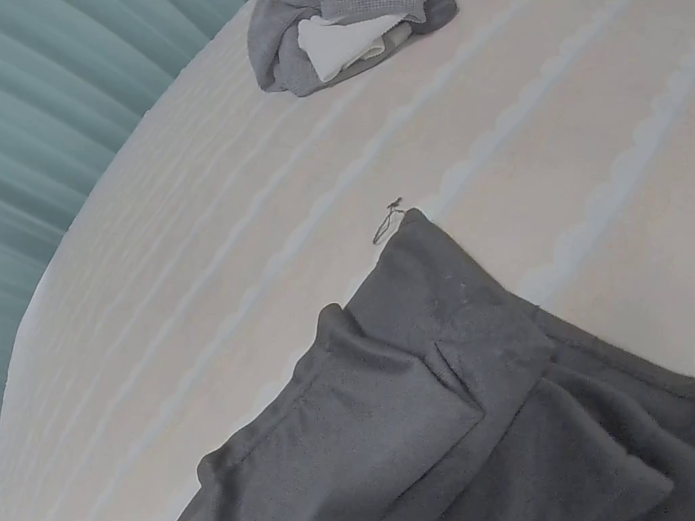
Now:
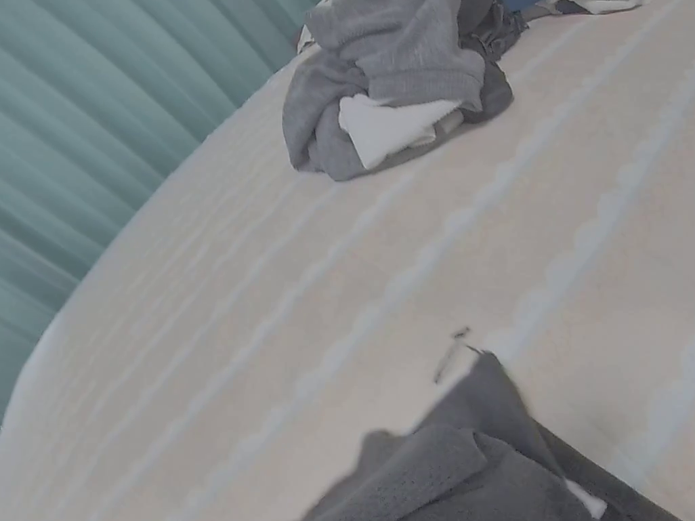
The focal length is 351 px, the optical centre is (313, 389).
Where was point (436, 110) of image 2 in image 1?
[382, 24]
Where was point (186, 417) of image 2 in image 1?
[176, 316]
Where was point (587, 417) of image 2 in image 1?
[499, 254]
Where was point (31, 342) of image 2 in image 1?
[26, 299]
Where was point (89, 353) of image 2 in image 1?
[85, 289]
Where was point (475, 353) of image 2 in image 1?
[403, 213]
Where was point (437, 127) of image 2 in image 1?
[385, 40]
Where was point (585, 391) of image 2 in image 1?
[497, 235]
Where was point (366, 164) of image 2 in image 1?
[322, 78]
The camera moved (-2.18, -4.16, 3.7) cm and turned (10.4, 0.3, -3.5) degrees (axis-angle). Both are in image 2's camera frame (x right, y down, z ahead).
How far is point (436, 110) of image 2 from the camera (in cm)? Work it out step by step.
Match in image 1: (382, 24)
Lens distortion: too large to triangulate
Estimated depth: about 21.5 cm
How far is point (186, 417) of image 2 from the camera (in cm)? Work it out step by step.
Match in image 1: (176, 316)
Lens distortion: too large to triangulate
Estimated depth: about 27.8 cm
